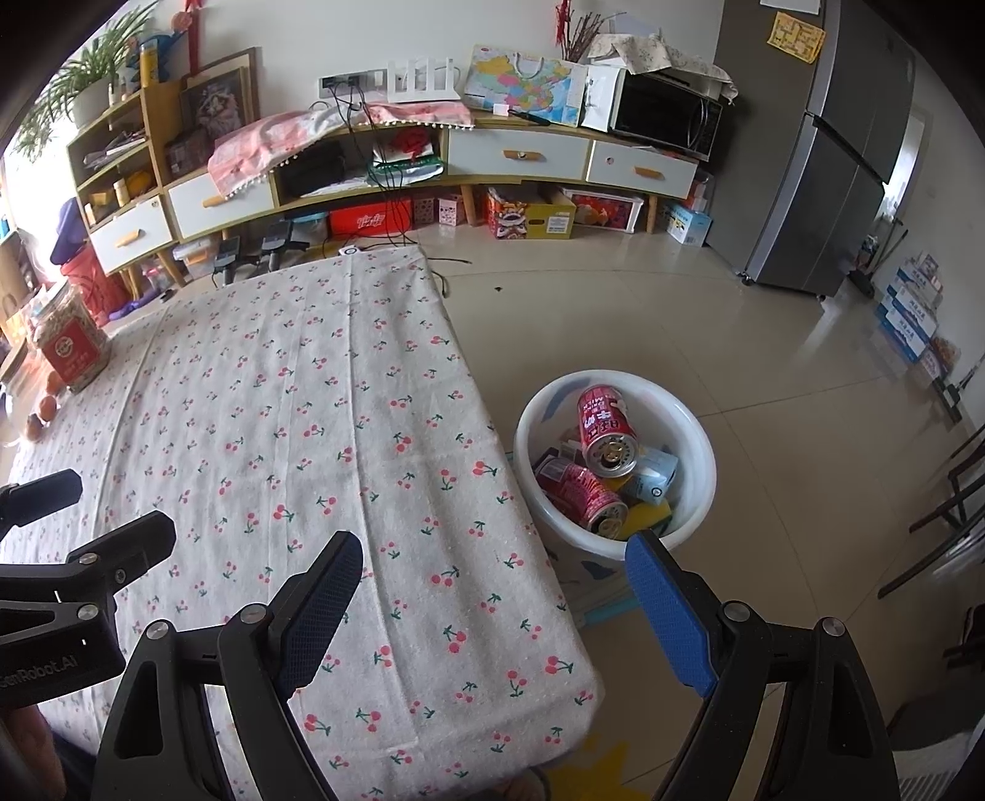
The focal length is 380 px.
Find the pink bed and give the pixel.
There isn't a pink bed in this view.
Give me the depth of the white basin.
Relative to the camera, the white basin sits at a depth of 32.9 cm.
How wide do my fingers need to spread to hold the red can at pixel (601,432)?
The red can at pixel (601,432) has a width of 4.7 cm.
